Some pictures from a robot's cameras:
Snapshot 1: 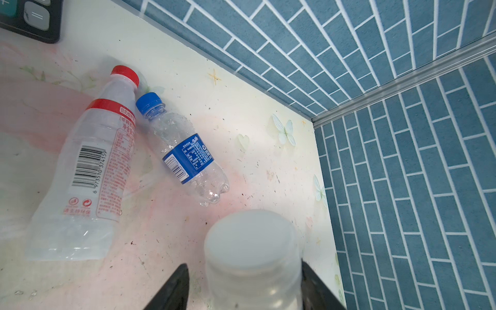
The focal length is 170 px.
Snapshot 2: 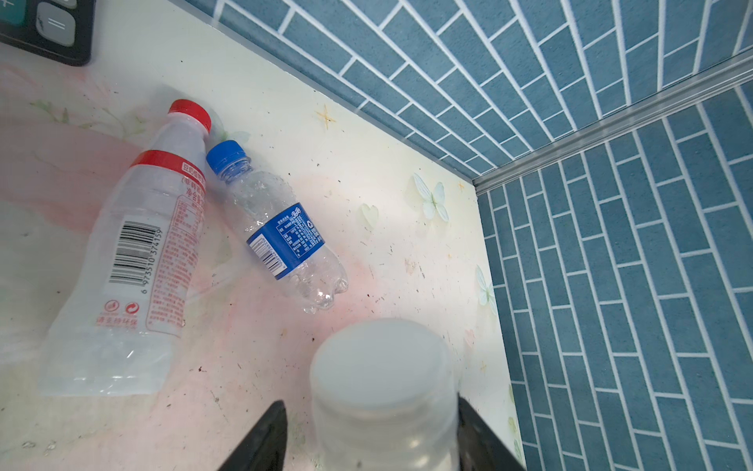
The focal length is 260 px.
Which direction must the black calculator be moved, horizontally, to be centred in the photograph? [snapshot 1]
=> right
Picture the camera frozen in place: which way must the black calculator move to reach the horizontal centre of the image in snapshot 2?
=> right
